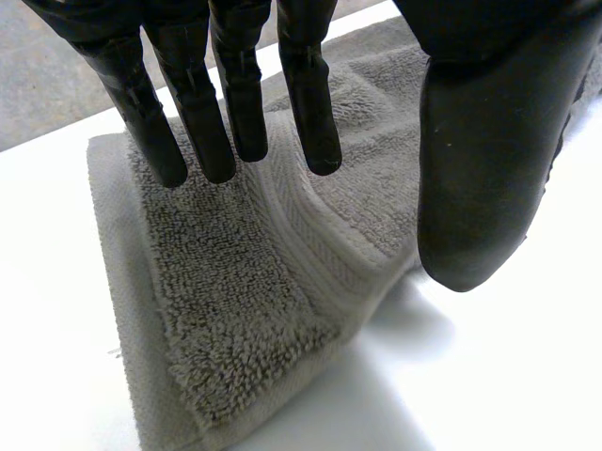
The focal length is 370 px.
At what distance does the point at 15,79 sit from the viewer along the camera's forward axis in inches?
21.73

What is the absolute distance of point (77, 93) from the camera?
1.945ft

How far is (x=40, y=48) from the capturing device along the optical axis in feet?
1.800

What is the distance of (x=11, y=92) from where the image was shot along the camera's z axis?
21.91 inches

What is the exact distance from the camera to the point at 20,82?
0.555m
